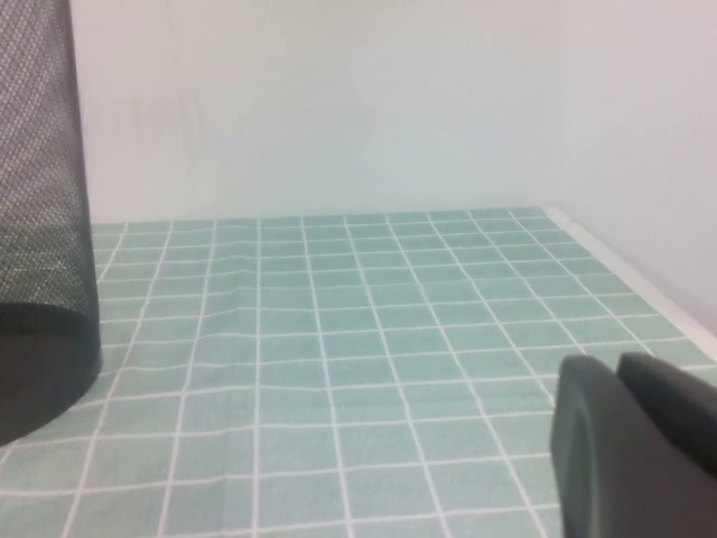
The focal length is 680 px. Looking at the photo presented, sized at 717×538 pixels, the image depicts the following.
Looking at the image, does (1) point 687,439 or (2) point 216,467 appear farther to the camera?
(2) point 216,467

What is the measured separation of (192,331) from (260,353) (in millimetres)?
84

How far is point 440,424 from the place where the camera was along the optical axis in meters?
0.516

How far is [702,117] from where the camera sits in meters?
0.801

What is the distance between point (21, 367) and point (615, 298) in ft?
1.925

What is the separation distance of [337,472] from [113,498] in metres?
0.144

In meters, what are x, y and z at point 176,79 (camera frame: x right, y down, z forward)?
(-0.226, -0.258, 0.860)

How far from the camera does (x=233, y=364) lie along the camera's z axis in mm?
598

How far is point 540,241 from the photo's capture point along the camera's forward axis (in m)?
0.936

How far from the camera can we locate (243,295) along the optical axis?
0.745 meters

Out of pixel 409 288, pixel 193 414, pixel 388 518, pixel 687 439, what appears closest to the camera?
pixel 687 439

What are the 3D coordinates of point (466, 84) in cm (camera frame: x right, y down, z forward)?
(14.8, -26.6, 91.0)

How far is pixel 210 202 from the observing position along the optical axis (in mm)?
926

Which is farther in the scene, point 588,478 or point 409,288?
point 409,288

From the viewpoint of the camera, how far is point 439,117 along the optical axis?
0.923 m

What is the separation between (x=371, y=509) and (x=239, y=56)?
627 millimetres

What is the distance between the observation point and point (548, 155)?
3.140 ft
